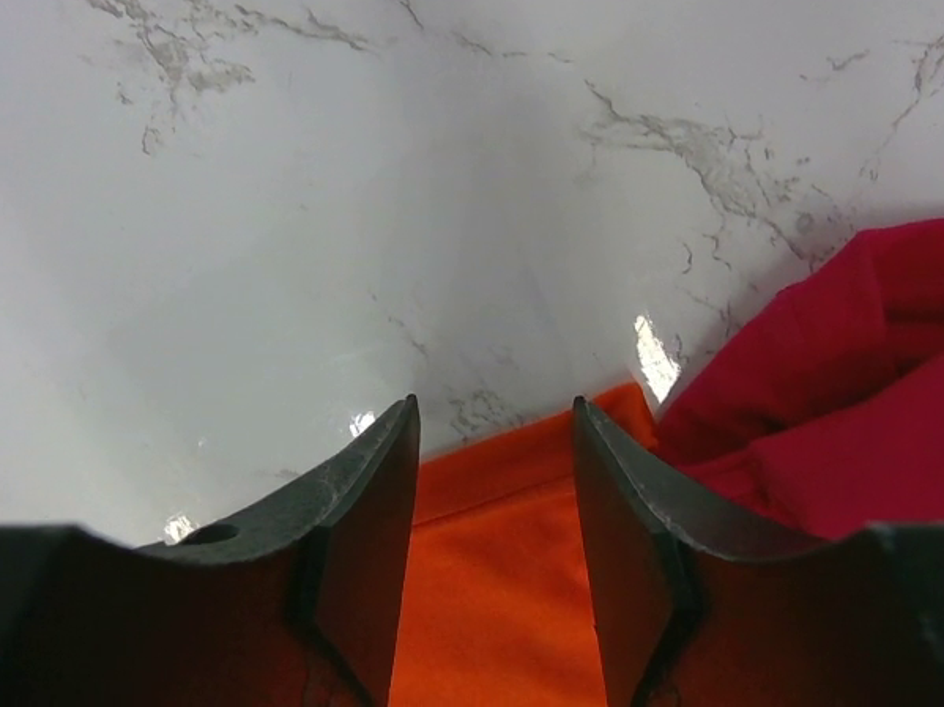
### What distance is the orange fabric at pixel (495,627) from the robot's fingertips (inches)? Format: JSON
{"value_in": 2.4}

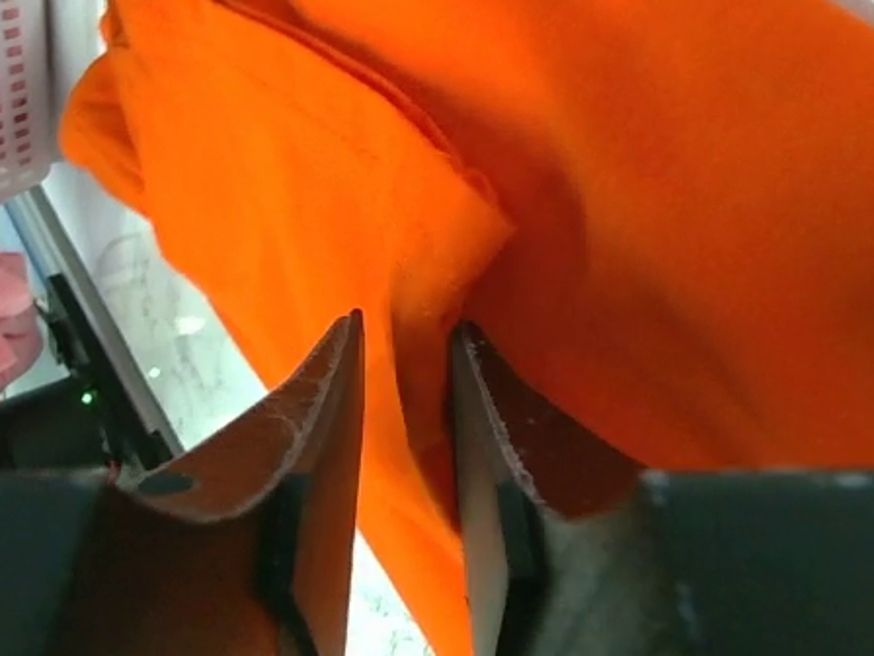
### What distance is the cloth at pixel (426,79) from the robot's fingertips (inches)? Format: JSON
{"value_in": 2.0}

